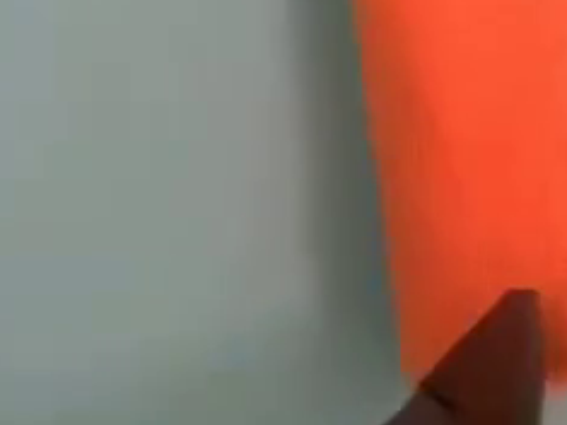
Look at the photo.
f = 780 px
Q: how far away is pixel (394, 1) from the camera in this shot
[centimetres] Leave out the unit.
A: 12.6
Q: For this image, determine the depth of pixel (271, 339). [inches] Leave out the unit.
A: 5.9
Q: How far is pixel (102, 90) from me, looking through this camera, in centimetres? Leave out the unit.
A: 14.9
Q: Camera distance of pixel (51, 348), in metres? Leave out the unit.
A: 0.142
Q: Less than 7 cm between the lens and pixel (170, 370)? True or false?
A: False.
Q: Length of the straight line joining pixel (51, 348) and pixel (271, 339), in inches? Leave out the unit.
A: 1.4
